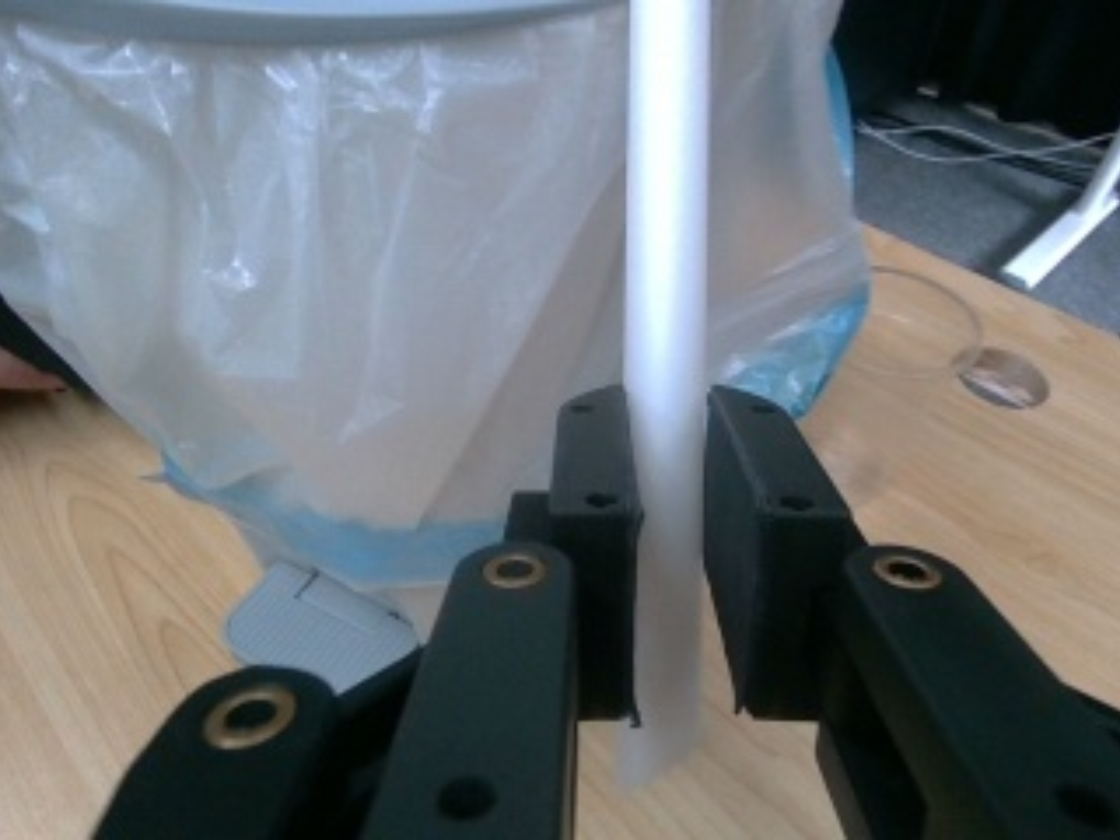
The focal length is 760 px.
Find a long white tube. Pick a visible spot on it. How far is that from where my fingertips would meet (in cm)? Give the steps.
Where the fingertips would meet: pixel (649, 477), depth: about 11.2 cm
Long white tube: pixel (659, 341), depth: about 9.8 cm
Forward = object depth - fingertip depth = 9.8 - 11.2 = -1.4 cm
Right of the fingertips: about 0.0 cm
Down from the fingertips: about -1.9 cm
Total distance = sqrt(forward^2 + right^2 + down^2) = sqrt((-1.4)^2 + 0.0^2 + (-1.9)^2) = 2.4 cm
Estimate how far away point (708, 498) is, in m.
0.097
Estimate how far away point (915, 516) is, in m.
0.351
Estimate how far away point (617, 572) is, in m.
0.077
